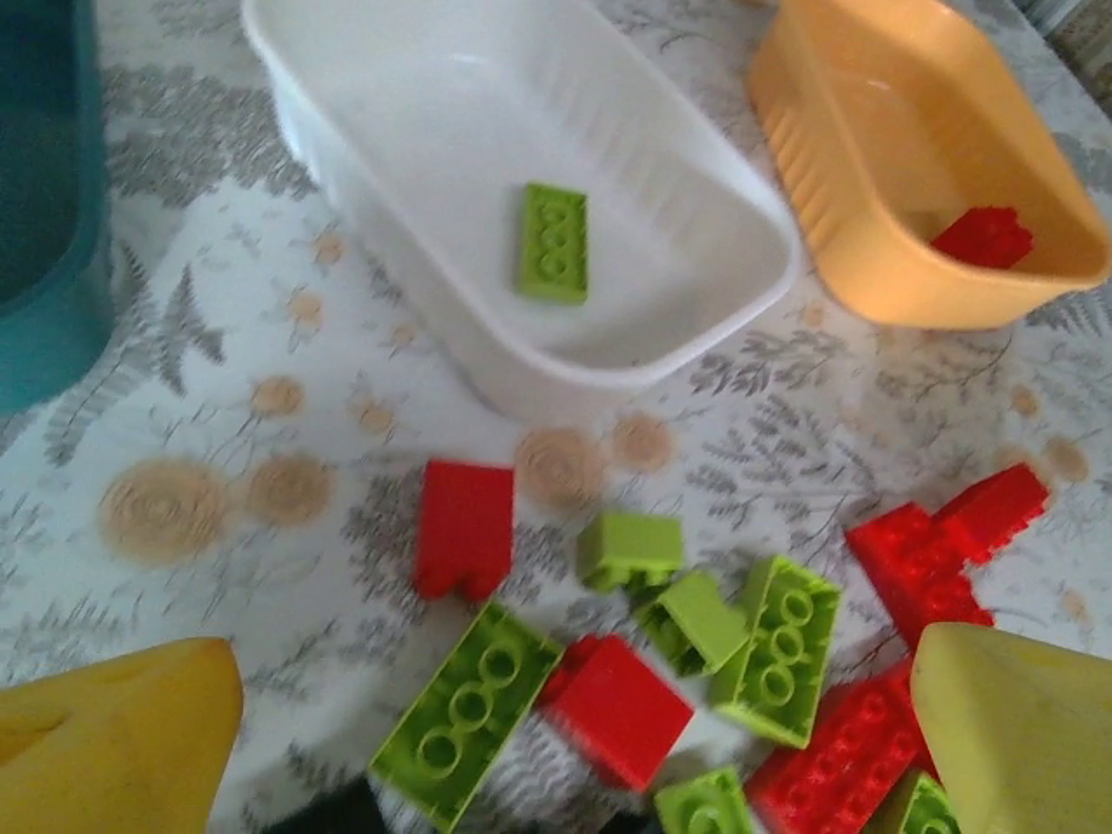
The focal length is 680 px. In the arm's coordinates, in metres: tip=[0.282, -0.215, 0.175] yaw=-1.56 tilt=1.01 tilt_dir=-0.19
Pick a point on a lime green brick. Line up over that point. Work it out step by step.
Lime green brick: pixel (770, 685)
Going straight down, the gripper lands at: (439, 748)
Offset right in the picture ≈ 0.122 m
Offset up in the picture ≈ 0.023 m
Picture right, in the arm's axes = (cos(yaw), sin(yaw)) = (cos(-1.56), sin(-1.56)) = (0.011, -1.000)
Picture up, in the arm's axes = (-sin(yaw), cos(yaw)) = (1.000, 0.011)
Move = offset right * picture right + offset up * picture up = 0.122 * (0.011, -1.000) + 0.023 * (1.000, 0.011) = (0.024, -0.122) m
New position = tip + move = (0.282, -0.215) + (0.024, -0.122) = (0.306, -0.337) m
Length of the move = sqrt(0.024^2 + (-0.122)^2) = 0.124 m
Lined up to begin with (within 0.02 m)? 0.124 >= 0.02, so no
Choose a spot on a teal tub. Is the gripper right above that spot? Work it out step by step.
Teal tub: pixel (37, 96)
Going straight down, the gripper lands at: (439, 748)
Offset right in the picture ≈ -0.193 m
Offset up in the picture ≈ 0.250 m
Picture right, in the arm's axes = (cos(yaw), sin(yaw)) = (cos(-1.56), sin(-1.56)) = (0.011, -1.000)
Picture up, in the arm's axes = (-sin(yaw), cos(yaw)) = (1.000, 0.011)
Move = offset right * picture right + offset up * picture up = -0.193 * (0.011, -1.000) + 0.250 * (1.000, 0.011) = (0.248, 0.196) m
New position = tip + move = (0.282, -0.215) + (0.248, 0.196) = (0.530, -0.019) m
Length of the move = sqrt(0.248^2 + 0.196^2) = 0.316 m
Lined up (within 0.02 m)? 0.316 >= 0.02, so no
